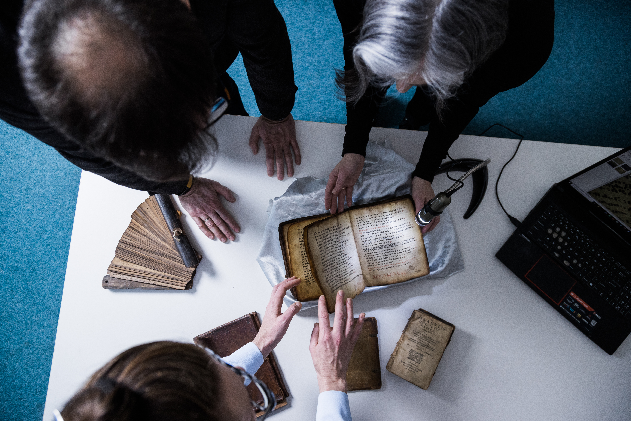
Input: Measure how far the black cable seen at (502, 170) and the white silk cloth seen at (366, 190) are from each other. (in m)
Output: 0.342
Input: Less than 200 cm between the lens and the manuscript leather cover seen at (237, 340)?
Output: Yes.
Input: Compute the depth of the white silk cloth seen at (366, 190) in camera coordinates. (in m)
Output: 0.932
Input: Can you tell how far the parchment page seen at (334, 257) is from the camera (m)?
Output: 0.860
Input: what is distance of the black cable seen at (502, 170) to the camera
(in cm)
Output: 95.1
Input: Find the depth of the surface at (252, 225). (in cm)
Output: 92.5
